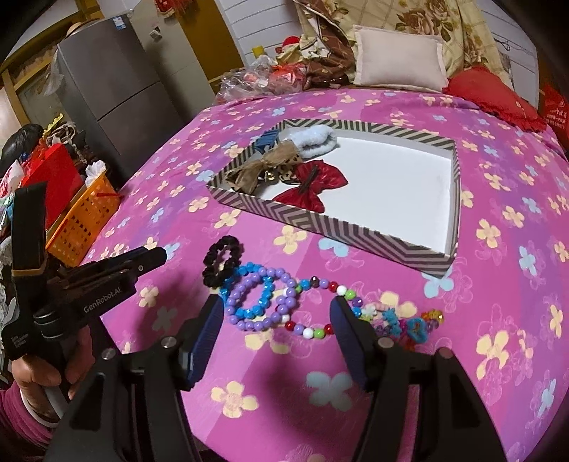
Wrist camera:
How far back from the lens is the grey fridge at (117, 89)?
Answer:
80 cm.
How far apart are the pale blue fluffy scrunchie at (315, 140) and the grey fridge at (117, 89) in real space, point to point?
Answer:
136 cm.
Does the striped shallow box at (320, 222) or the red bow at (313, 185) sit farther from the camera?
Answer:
The red bow.
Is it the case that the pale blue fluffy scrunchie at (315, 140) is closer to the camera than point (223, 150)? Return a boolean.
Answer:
True
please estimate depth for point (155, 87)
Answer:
102 cm.
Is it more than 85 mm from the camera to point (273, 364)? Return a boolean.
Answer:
True
